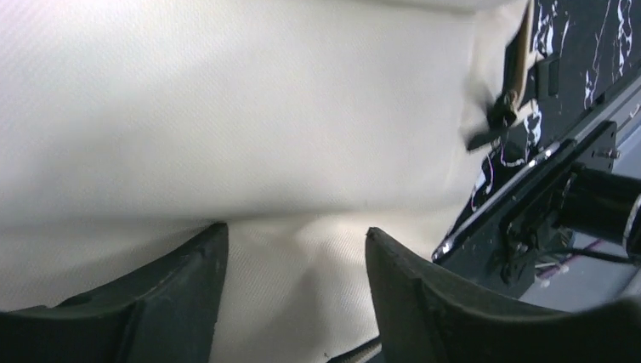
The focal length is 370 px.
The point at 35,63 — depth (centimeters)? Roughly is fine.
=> I'd estimate 9 cm.
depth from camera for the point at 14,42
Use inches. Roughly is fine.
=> About 3 in from the camera.
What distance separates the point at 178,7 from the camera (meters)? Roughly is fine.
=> Roughly 0.10 m.
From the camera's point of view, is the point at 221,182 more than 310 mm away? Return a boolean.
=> False
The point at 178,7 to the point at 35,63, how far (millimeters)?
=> Best guess: 40 mm.
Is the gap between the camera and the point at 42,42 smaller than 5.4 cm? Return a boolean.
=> False
